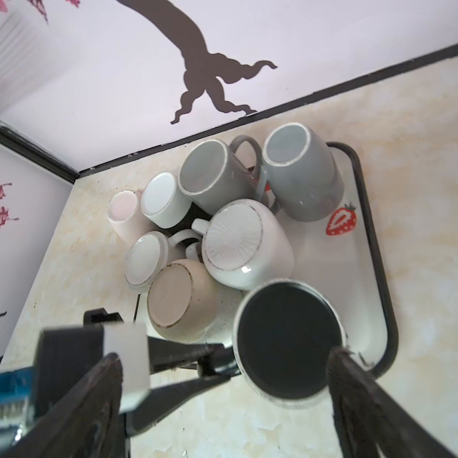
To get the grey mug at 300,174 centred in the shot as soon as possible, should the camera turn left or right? right
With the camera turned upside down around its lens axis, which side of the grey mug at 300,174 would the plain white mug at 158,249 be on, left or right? right
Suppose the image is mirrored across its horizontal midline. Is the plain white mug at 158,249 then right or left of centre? left
